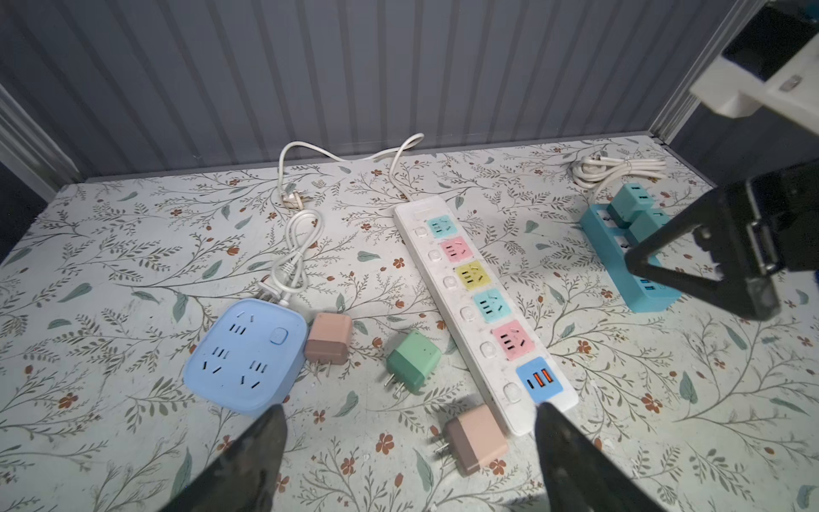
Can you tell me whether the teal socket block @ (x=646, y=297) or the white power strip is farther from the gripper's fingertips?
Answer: the teal socket block
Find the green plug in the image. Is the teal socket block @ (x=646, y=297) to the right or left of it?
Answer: right
